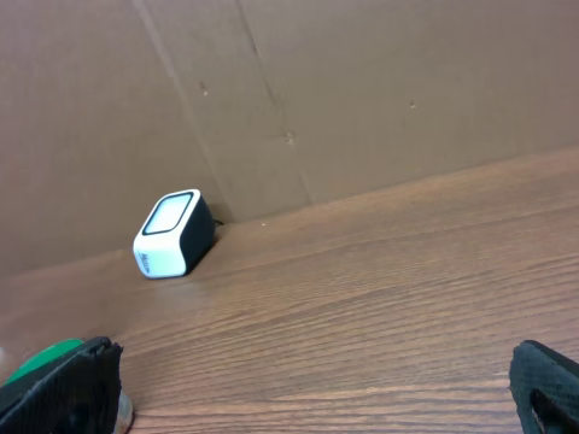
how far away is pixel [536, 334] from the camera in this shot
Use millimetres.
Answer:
about 287 millimetres
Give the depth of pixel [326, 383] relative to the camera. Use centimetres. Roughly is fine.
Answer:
about 32 centimetres
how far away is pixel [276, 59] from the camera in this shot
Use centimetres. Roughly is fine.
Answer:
about 57 centimetres
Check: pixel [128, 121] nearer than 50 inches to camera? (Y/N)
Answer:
Y
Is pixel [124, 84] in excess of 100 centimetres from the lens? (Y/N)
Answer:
N
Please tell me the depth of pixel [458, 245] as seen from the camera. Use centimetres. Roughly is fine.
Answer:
about 42 centimetres
